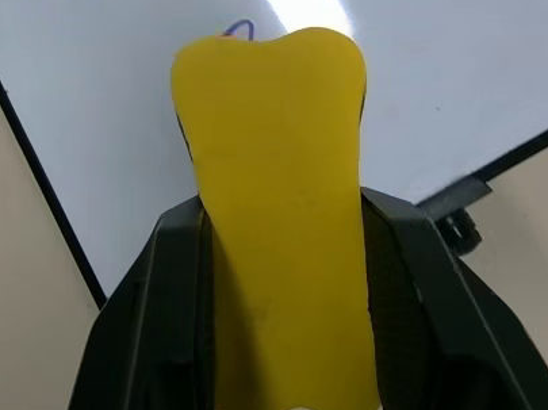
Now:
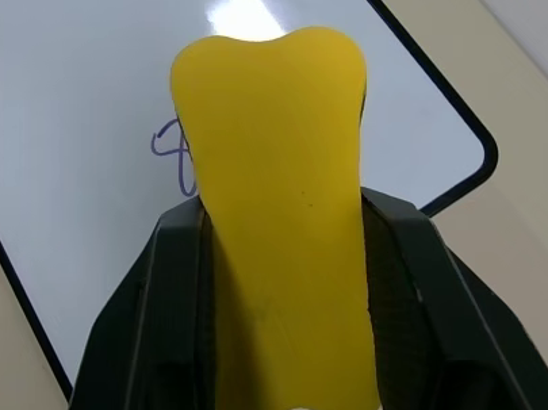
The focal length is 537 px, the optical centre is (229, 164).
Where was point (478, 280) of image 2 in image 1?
on the gripper
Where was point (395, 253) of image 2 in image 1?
on the gripper
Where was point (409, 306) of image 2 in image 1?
on the gripper
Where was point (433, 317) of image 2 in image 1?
on the gripper
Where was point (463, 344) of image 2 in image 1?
on the gripper
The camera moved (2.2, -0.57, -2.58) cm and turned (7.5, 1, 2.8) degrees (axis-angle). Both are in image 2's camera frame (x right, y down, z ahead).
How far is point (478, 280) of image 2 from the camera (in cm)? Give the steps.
Same point in image 1: it moves with the camera, so can't triangulate
Depth ≈ 7.0 cm
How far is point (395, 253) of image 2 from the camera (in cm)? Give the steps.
Same point in image 1: it moves with the camera, so can't triangulate
Depth ≈ 7.5 cm
